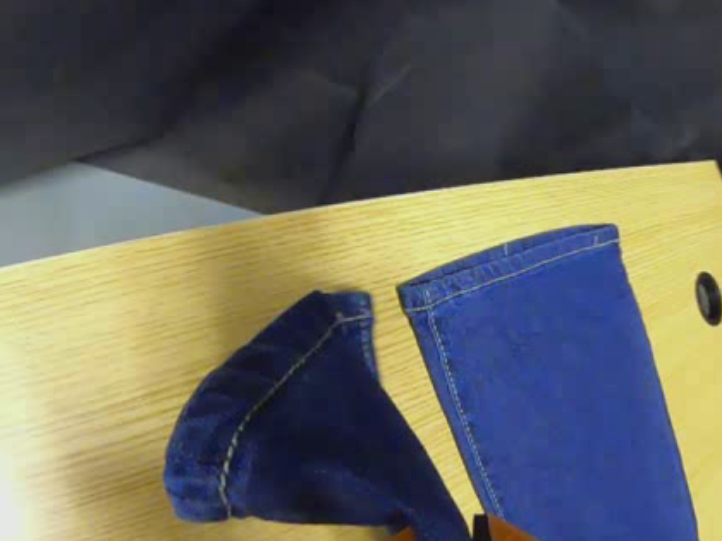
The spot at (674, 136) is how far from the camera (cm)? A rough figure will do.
62 centimetres
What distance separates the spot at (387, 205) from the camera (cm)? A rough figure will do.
33 centimetres
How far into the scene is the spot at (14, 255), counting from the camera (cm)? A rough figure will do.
92 centimetres
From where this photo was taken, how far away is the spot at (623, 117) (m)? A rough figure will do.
0.66 metres
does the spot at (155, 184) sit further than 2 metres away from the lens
no
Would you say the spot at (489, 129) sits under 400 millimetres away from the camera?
no
